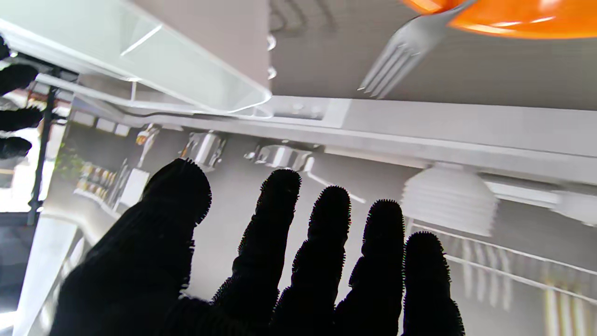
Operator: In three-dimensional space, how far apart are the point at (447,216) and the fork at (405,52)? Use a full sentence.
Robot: The point at (447,216) and the fork at (405,52) are 268 millimeters apart.
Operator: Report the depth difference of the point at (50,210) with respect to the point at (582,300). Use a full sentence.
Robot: Taking the point at (582,300) as the reference, the point at (50,210) is farther away by 616 millimeters.
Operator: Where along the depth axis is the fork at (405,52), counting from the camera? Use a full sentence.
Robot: The z-distance from the camera to the fork at (405,52) is 156 millimeters.
